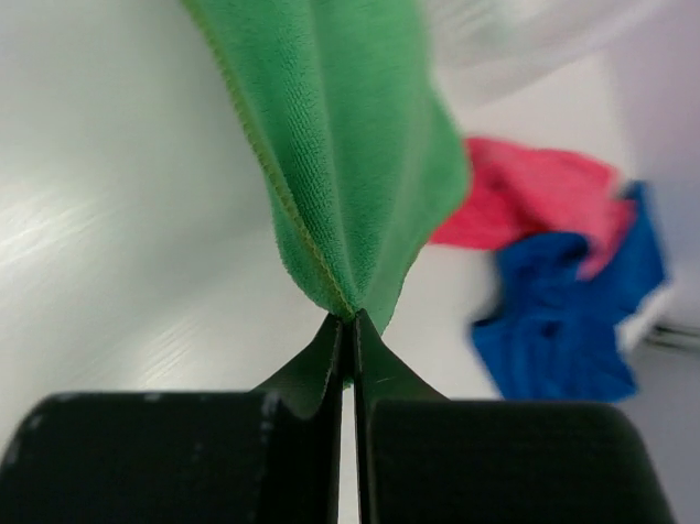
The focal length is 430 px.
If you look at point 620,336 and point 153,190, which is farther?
point 620,336

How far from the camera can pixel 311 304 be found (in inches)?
13.55

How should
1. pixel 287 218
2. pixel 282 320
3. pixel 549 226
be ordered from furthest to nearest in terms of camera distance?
pixel 549 226 > pixel 282 320 > pixel 287 218

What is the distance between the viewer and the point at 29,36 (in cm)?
25.7

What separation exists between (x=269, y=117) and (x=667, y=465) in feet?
1.875

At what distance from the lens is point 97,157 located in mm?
275

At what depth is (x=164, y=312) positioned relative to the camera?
29.7 centimetres

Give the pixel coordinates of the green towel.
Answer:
(338, 141)

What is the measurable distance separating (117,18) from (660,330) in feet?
2.423

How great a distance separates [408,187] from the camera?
19.0 cm

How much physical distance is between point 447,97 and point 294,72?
29.6cm

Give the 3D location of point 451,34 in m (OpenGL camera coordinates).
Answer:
(0.085, 0.193, -0.367)

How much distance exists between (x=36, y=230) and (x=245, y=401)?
292 millimetres

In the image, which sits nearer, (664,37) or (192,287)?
(192,287)

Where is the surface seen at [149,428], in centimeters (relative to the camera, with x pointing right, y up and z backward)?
(-1.6, -1.3, -3.4)

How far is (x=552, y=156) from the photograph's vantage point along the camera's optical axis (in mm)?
453

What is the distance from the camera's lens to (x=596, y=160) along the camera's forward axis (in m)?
0.497

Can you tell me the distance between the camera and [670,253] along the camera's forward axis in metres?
0.568
